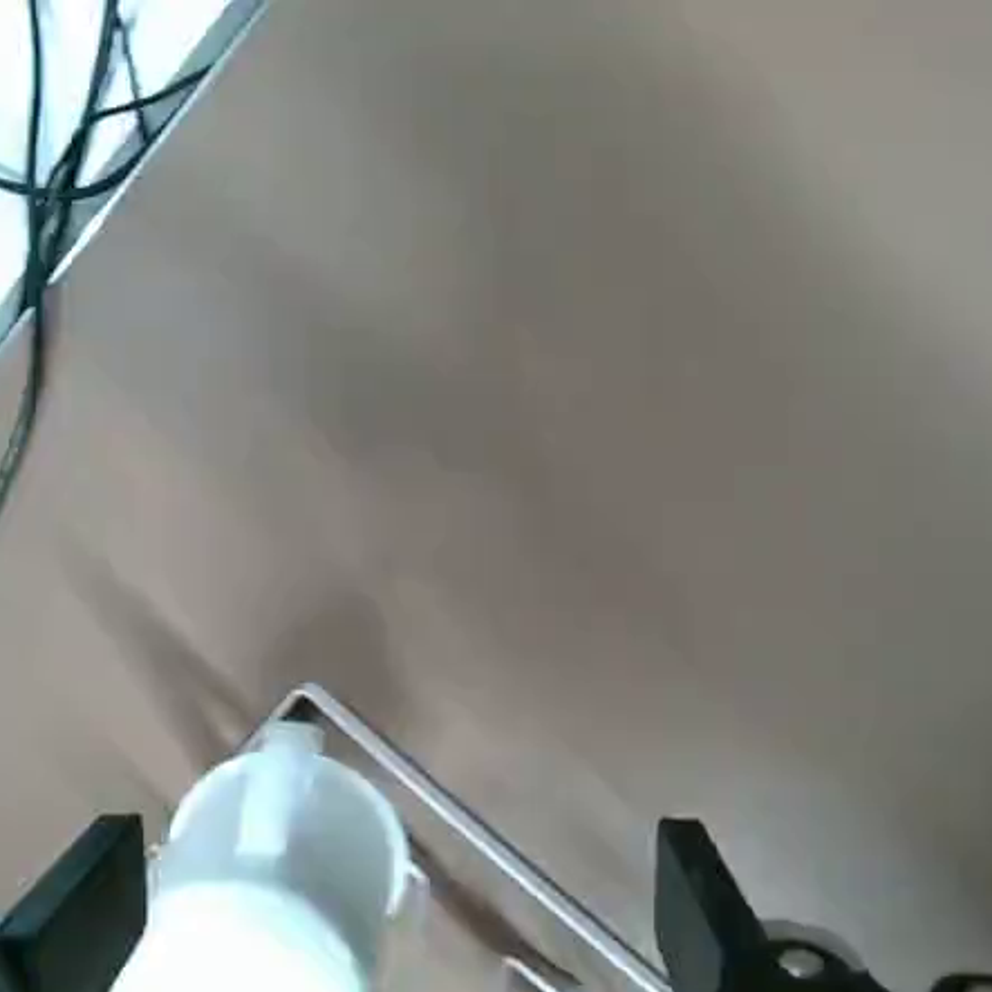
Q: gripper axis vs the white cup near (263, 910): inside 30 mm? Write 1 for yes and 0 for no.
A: 0
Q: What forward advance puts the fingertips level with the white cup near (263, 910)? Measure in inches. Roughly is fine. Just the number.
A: 2
